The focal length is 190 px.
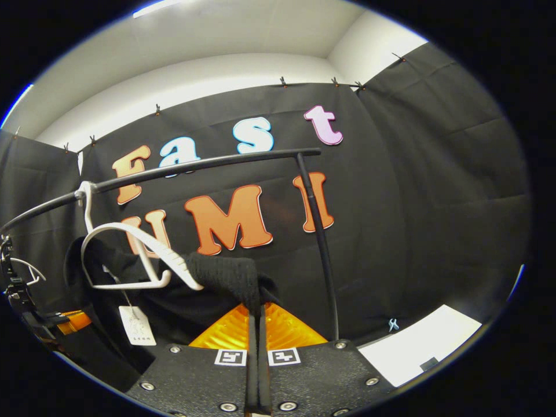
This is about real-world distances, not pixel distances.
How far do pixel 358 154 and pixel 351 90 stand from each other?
2.180ft

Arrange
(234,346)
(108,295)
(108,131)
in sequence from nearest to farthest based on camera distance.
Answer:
1. (234,346)
2. (108,295)
3. (108,131)

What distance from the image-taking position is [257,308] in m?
0.116

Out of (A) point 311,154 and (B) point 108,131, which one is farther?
(B) point 108,131

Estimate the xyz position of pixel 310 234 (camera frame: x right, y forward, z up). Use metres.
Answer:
(0.165, 0.917, -0.146)

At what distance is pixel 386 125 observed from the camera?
3.222 ft

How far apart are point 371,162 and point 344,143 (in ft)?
0.684

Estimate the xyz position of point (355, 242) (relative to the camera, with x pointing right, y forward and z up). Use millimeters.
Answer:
(437, 946, -210)

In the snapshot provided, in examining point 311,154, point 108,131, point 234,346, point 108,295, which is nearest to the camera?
point 234,346

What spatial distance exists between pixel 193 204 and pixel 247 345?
2.906 feet

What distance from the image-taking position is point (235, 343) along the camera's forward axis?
7.6 centimetres

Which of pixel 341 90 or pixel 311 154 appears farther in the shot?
pixel 341 90

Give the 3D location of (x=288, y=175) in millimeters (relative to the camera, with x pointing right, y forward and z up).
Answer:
(58, 938, 190)

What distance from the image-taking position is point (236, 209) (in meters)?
0.880

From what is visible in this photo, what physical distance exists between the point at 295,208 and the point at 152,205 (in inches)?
30.45

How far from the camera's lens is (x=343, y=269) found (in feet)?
3.031

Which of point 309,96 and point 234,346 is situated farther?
point 309,96

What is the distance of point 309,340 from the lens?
7.8 cm

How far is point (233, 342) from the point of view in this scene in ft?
0.249

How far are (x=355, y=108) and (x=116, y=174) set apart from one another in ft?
5.502

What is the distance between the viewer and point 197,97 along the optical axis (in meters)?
0.936

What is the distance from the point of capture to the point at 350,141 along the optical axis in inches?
39.04
